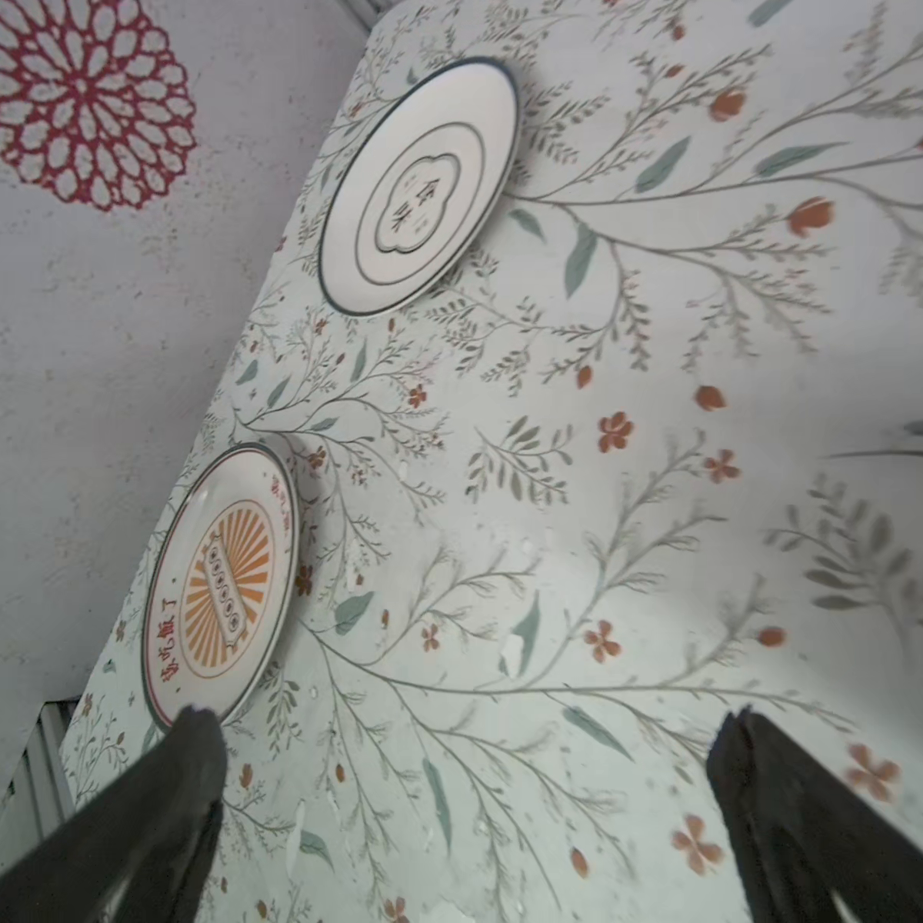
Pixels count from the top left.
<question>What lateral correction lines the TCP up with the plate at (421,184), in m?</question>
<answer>0.043 metres left</answer>
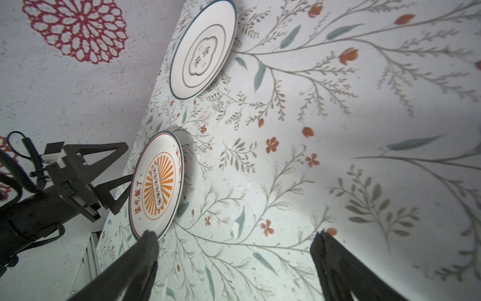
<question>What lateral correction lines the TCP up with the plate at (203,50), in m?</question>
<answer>0.069 metres left</answer>
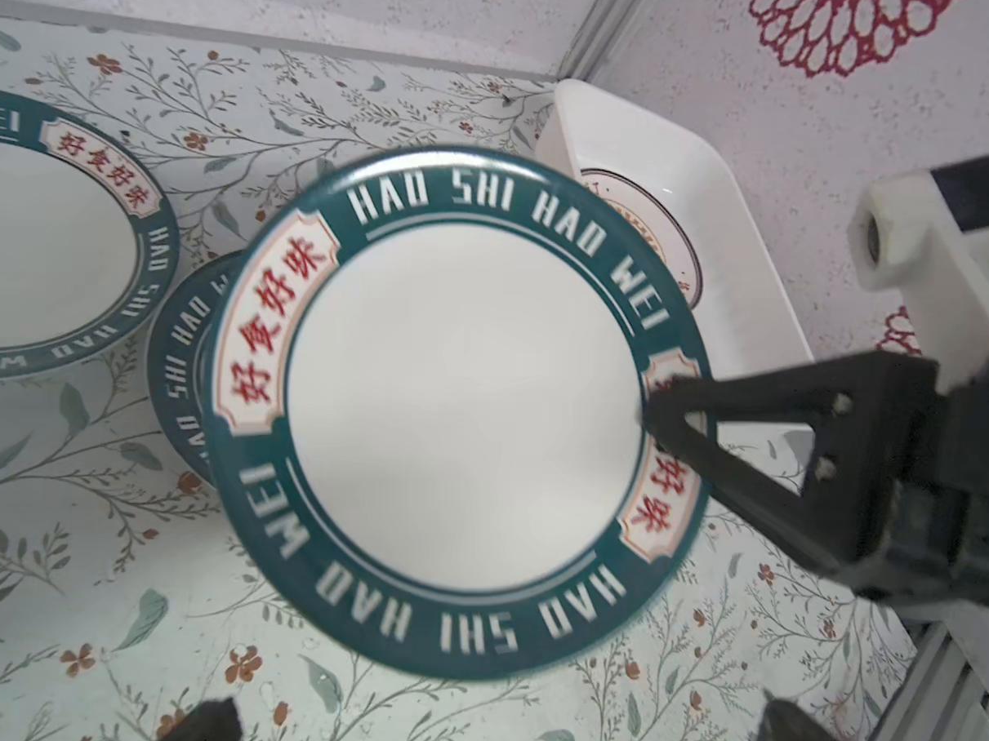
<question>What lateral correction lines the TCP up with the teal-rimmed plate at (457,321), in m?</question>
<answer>0.017 metres left</answer>
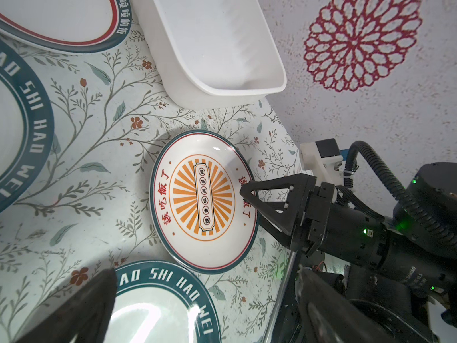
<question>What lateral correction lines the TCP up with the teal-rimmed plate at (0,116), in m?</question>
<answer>0.181 metres left</answer>
